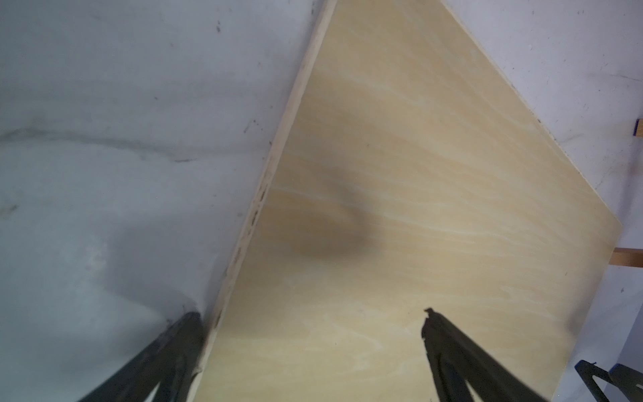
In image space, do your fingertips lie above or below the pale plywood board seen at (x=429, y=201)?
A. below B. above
A.
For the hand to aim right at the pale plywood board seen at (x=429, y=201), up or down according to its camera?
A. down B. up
B.
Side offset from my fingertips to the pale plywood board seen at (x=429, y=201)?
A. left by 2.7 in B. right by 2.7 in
B.
